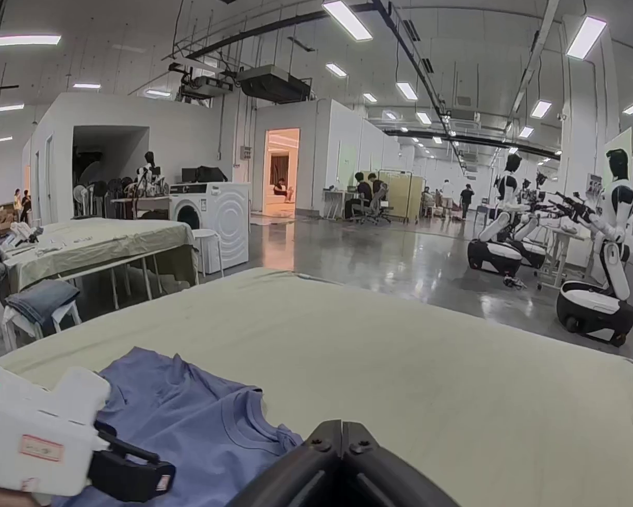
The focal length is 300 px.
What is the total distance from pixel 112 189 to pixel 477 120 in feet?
29.94

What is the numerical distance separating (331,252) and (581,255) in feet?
13.70

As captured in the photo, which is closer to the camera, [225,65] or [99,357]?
[99,357]

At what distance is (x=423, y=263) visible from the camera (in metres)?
3.70

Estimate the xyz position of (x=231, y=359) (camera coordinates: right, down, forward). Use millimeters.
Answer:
(-181, 216, 577)

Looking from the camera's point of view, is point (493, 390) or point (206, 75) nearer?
point (493, 390)

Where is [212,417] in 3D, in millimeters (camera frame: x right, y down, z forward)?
(-159, 234, 374)

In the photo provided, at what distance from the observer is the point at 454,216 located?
684.7cm

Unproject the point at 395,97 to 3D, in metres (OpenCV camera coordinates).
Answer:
(2.066, -4.404, 7.424)

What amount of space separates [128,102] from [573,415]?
7.83 m

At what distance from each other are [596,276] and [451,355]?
4.77 meters

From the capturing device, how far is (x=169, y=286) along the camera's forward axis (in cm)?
218.6

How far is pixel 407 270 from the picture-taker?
331.8 centimetres

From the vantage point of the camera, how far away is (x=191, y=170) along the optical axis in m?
6.68

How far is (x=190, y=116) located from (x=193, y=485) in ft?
26.34

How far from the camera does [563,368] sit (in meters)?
0.54

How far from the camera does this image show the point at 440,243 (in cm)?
533.6

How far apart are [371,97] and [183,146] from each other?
5.17m

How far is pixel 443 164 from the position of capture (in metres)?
7.11

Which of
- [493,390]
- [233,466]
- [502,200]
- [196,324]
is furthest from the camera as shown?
[502,200]

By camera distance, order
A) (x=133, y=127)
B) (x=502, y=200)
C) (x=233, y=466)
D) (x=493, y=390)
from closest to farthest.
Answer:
(x=233, y=466), (x=493, y=390), (x=502, y=200), (x=133, y=127)

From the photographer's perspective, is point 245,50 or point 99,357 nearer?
point 99,357

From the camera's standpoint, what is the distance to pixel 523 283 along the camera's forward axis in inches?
113.16
